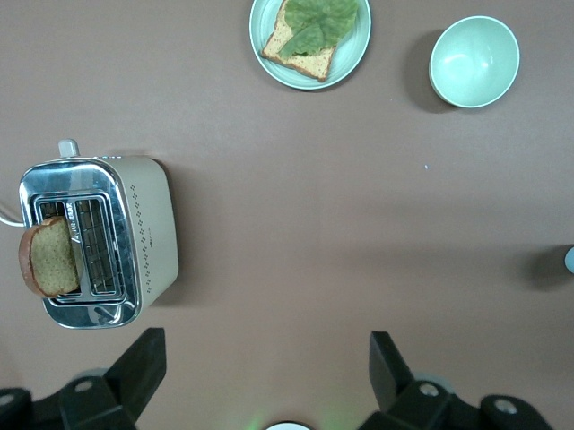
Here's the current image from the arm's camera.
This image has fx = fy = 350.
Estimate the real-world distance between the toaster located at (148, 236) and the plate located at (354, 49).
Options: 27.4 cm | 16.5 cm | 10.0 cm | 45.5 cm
45.5 cm
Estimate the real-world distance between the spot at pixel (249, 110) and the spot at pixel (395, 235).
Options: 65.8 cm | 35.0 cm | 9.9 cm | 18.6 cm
35.0 cm
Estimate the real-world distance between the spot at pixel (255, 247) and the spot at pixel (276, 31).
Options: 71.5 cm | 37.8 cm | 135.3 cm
37.8 cm
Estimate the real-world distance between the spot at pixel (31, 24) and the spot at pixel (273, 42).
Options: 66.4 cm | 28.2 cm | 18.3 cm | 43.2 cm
43.2 cm
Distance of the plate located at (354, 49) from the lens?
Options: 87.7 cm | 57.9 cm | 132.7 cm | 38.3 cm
57.9 cm
